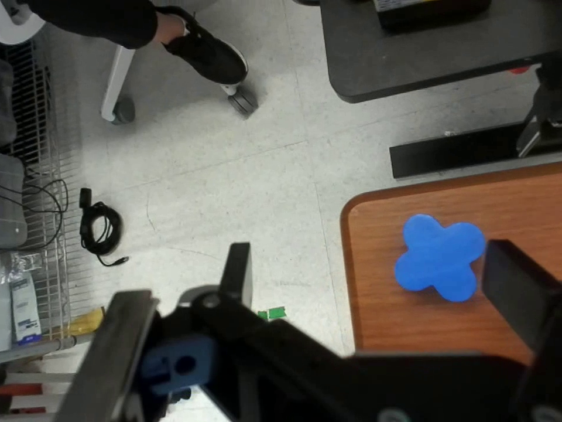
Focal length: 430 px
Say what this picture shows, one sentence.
A wrist or gripper camera looks down past black gripper parts at a blue flower-shaped object on a brown wooden surface, with a pale floor beside it.
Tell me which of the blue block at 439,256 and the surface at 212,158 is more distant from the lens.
The surface at 212,158.
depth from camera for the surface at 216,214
115.5 centimeters.
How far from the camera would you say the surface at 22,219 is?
118.4 centimeters.
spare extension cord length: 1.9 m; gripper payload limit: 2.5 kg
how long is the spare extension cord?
1.9 m
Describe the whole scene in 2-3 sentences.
The view looks down on an indoor workspace with a pale tiled floor, a brown wood-look surface holding a blue lobed piece, and a dark tabletop above it. On the left are a wire rack and a coiled black cable on the floor, with a person's leg and black shoe near a chair base at the top. Black gripper parts fill much of the bottom edge.
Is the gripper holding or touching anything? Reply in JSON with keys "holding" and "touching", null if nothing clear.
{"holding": null, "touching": null}
